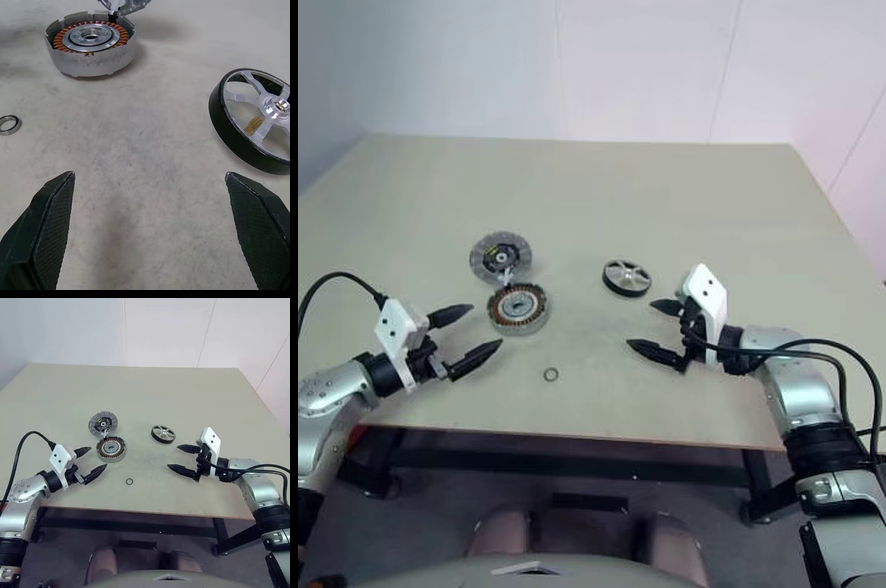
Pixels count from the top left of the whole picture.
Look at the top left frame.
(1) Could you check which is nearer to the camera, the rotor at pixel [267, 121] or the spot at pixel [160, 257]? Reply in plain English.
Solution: The rotor at pixel [267, 121] and the spot at pixel [160, 257] differ in depth, and the closer of them is the spot at pixel [160, 257].
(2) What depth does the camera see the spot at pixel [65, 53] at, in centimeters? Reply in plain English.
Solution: The camera sees the spot at pixel [65, 53] at a depth of 19.1cm.
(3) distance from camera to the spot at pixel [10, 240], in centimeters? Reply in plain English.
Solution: In camera coordinates, the spot at pixel [10, 240] has a depth of 6.3cm.
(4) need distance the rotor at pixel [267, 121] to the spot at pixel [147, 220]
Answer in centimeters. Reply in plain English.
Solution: The 3D distance between the rotor at pixel [267, 121] and the spot at pixel [147, 220] comes to 9.0cm.
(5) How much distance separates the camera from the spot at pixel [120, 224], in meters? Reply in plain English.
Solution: In camera coordinates, the spot at pixel [120, 224] has a depth of 0.124m.
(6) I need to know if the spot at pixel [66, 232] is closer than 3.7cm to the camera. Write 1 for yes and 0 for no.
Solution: 0
